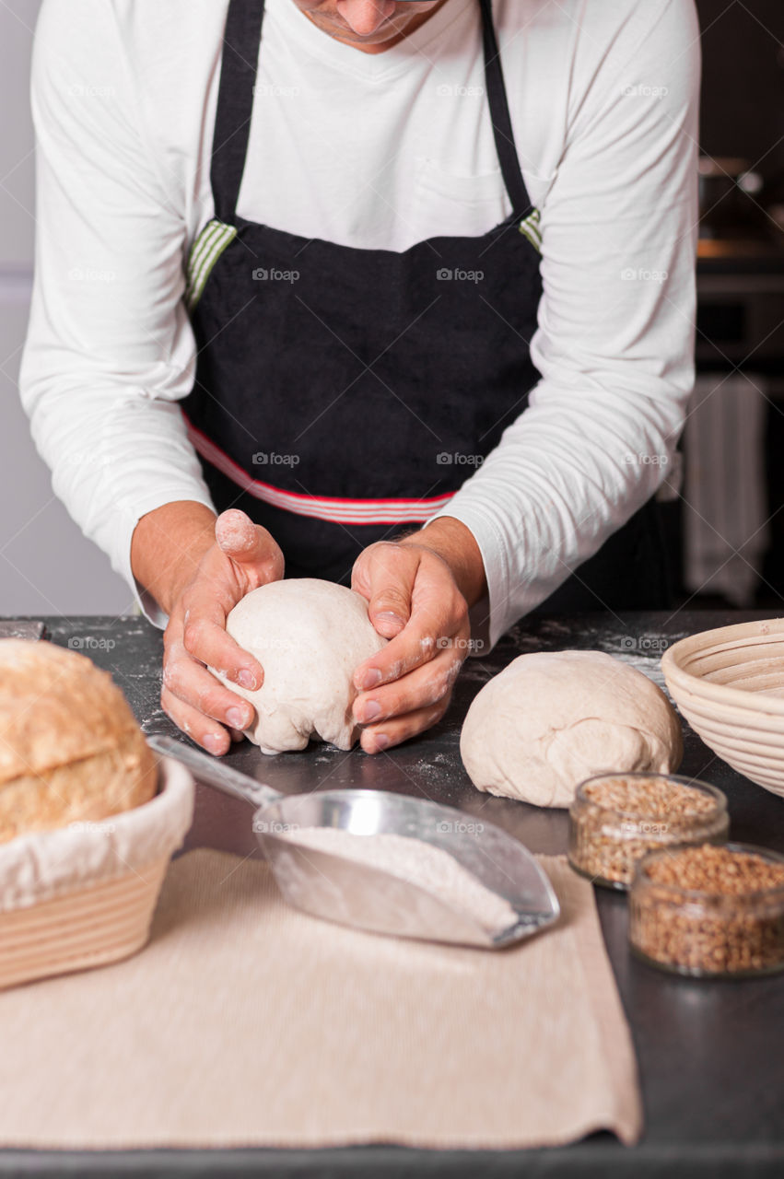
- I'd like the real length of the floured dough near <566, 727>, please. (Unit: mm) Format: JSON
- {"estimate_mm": 143}
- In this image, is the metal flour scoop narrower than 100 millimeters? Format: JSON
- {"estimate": true}
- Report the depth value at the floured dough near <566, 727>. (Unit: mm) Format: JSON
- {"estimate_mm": 1160}
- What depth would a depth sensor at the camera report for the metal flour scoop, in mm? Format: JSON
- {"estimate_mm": 1005}
